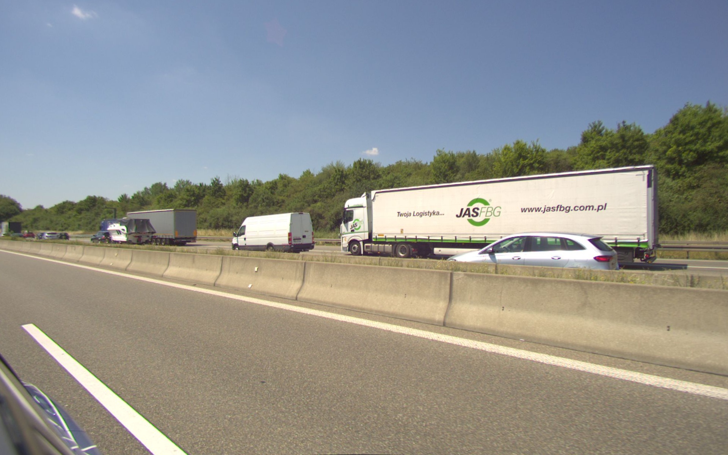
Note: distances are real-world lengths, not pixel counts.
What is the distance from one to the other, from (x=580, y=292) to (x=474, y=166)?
44063 mm

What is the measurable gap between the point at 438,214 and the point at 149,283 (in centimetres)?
1382

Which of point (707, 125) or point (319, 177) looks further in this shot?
point (319, 177)

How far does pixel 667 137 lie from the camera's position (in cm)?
3401

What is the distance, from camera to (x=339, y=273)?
748cm

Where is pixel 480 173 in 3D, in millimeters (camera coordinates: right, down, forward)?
(14083, -5939, 43658)

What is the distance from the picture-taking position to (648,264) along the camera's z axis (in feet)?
26.3

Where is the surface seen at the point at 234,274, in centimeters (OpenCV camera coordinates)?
(-327, 124, 998)

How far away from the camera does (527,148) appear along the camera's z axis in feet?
136

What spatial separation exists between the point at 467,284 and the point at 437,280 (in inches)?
20.6

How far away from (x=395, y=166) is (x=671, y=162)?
116 feet

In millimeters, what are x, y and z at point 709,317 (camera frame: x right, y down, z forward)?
(3680, 924, 3961)

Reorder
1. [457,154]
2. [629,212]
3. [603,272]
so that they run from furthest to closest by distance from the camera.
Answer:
[457,154], [629,212], [603,272]

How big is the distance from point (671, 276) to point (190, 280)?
1155 centimetres

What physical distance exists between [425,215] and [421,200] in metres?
0.84

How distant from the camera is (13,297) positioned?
8996 millimetres

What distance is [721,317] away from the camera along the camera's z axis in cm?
388

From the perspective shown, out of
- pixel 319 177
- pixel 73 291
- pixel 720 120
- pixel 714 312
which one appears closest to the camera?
pixel 714 312

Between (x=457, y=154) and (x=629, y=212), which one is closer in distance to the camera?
(x=629, y=212)

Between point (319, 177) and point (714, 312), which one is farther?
point (319, 177)

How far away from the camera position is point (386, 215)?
73.0ft

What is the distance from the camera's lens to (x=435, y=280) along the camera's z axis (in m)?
6.07

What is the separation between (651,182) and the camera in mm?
14002
